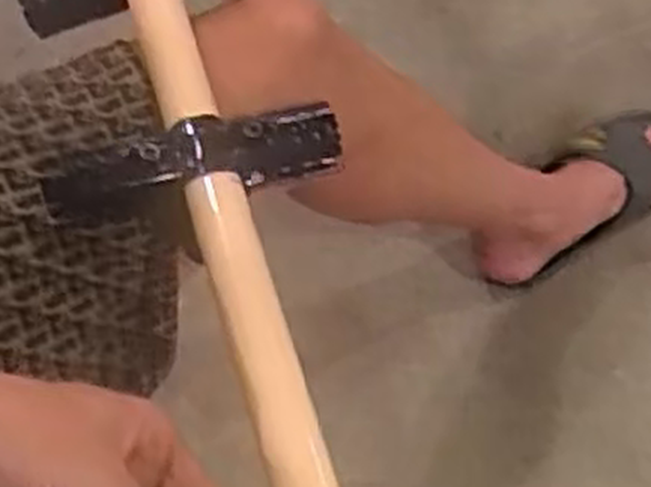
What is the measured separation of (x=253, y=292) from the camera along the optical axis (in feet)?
1.58

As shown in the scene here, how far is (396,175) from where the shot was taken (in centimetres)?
68.7

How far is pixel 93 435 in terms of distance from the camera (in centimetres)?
40.1

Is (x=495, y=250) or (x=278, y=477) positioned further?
(x=495, y=250)

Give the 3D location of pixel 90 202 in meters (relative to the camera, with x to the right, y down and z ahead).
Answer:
(-0.113, -0.020, 0.526)

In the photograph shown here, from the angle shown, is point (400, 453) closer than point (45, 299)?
No

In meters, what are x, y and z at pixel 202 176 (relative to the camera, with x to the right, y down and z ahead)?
(-0.057, -0.031, 0.503)

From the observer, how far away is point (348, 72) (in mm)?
606

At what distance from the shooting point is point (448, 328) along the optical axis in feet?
3.21

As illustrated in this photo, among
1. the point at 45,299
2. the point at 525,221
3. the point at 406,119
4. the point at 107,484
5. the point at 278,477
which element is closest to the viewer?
the point at 107,484

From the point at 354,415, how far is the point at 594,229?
0.905 ft

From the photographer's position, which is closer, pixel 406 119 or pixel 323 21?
pixel 323 21

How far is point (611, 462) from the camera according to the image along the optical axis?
937 mm

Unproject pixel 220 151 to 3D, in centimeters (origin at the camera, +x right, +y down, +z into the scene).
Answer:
(-5.0, -4.4, 51.3)

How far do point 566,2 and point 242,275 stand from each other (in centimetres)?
70.7

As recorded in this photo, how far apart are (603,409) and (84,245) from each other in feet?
1.88

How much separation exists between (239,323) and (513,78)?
639mm

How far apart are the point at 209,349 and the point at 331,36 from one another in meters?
0.40

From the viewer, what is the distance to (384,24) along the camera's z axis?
3.429 ft

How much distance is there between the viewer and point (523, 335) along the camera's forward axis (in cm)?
96.5

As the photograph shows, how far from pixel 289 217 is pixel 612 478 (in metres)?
0.37

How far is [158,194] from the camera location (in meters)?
0.54

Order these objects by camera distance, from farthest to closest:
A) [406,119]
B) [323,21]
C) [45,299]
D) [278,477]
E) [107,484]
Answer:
[406,119] > [323,21] > [45,299] > [278,477] > [107,484]
